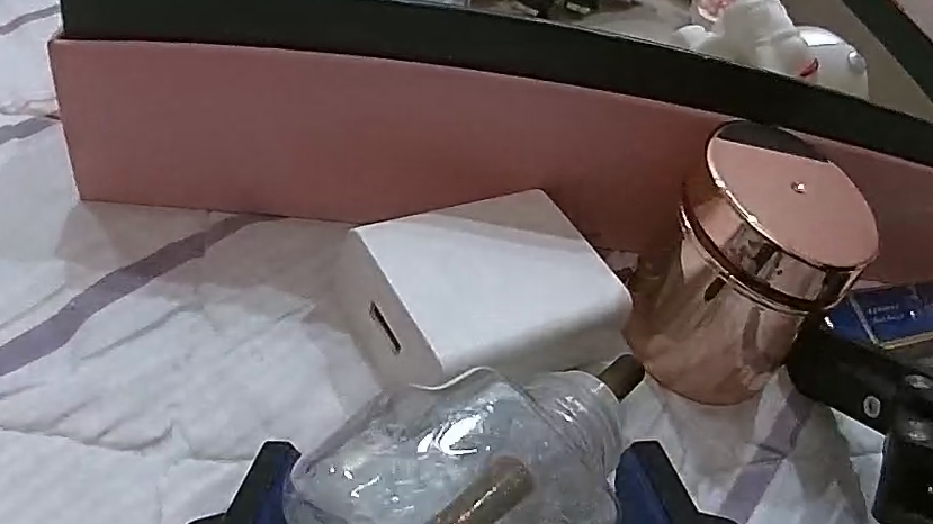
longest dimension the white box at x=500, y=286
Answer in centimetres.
Around 5.6 centimetres, longest side.
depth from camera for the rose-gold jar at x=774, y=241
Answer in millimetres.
That's 122 millimetres.
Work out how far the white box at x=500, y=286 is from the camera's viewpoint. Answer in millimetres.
The white box at x=500, y=286 sits about 137 millimetres away.
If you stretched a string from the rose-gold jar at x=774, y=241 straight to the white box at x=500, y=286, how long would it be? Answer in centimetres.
Looks like 5.5 centimetres.
